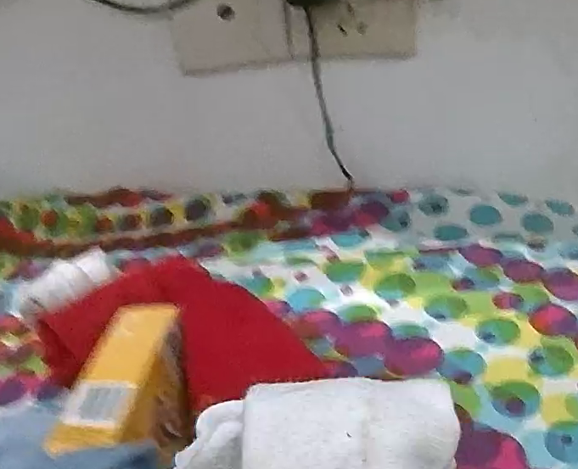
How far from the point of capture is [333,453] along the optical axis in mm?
107

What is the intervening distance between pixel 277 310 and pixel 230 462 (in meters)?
0.185

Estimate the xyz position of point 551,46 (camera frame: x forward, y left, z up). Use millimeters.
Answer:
(322, -176, 144)

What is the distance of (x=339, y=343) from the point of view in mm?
269

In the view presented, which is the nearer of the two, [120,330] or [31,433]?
[31,433]

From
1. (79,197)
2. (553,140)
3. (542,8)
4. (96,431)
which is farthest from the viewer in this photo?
(79,197)

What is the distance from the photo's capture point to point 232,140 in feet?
1.348

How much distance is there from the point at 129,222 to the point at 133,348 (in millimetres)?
246

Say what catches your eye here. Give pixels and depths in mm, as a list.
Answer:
- yellow box (120,388): 191 mm
- rolled white sock (349,448): 107 mm
- red cloth (238,329): 209 mm
- dotted tablecloth (561,380): 220 mm

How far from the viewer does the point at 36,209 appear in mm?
458

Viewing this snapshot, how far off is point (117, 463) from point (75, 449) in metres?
0.016

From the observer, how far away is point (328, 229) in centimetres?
37.0

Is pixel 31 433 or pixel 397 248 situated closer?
pixel 31 433

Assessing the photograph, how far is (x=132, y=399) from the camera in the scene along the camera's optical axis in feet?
0.604

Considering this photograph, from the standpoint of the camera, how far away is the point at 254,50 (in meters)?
0.367

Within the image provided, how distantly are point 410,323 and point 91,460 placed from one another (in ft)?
0.597

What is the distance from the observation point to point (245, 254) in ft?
1.181

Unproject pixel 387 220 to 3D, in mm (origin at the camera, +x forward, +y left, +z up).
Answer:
(370, -69, 11)
